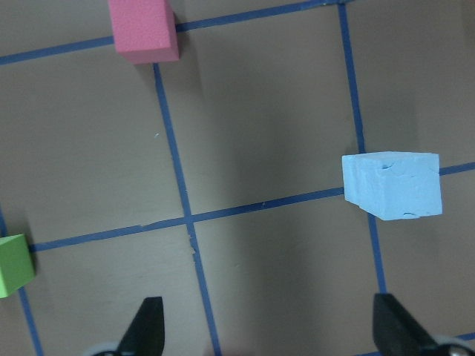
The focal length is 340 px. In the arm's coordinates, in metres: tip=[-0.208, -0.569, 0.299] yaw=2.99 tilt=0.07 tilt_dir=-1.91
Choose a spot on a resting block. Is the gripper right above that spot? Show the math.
Resting block: pixel (395, 185)
Going straight down, the gripper lands at: (248, 213)
Error right in the picture ≈ 0.142 m
Error up in the picture ≈ 0.041 m
Picture right, in the arm's axes = (cos(yaw), sin(yaw)) = (cos(2.99), sin(2.99)) = (-0.989, 0.151)
Picture up, in the arm's axes = (-sin(yaw), cos(yaw)) = (-0.151, -0.989)
Move = error right · picture right + error up · picture up = 0.142 · (-0.989, 0.151) + 0.041 · (-0.151, -0.989) = (-0.147, -0.019) m
New position = tip + move = (-0.208, -0.569) + (-0.147, -0.019) = (-0.355, -0.588) m
Distance to move = √((-0.147)² + (-0.019)²) = 0.148 m
Lined up (within 0.02 m)? 0.148 ≥ 0.02, so no
